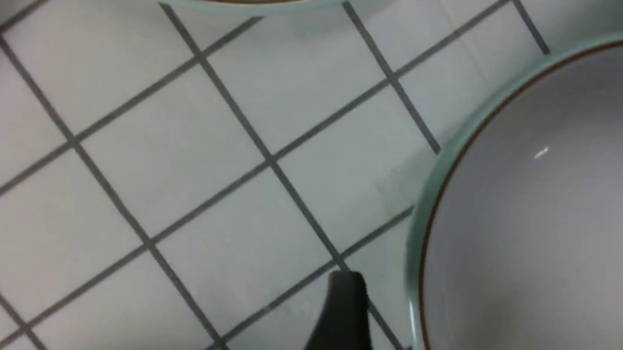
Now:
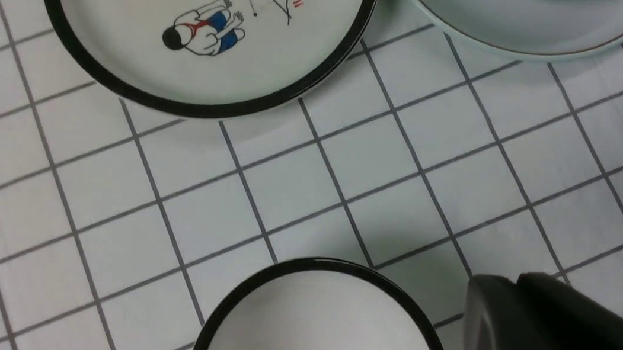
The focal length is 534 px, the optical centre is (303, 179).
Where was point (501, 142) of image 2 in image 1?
[275, 160]
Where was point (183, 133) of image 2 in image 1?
out of view
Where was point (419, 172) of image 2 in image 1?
[146, 243]
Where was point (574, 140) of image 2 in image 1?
[399, 128]
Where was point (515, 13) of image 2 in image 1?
out of view
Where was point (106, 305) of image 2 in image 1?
out of view
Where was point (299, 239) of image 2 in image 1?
out of view
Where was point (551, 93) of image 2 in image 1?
[354, 48]
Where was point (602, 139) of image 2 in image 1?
[447, 116]
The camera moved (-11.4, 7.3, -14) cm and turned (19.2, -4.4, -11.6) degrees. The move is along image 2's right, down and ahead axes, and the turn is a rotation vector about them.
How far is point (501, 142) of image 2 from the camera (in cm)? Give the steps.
In image 1: (275, 160)
Lens distortion: small
Without the rotation = (275, 160) rotated by (-19.2, 4.4, 11.6) degrees = (302, 341)
Disparity in x = 302 - 501 = -199 px
Pixels from centre = 302 - 303 = -1 px
Depth = (focal length × move right - pixels from centre × move ahead) / disparity = (534 × (-11.4) - (-1) × (-14)) / (-199) = (-6087.6 - 14) / (-199) = -6101.6 / (-199) = 30.7 cm
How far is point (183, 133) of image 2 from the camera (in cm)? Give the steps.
In image 1: out of view, so can't triangulate
Depth by eye ≈ 30.4 cm
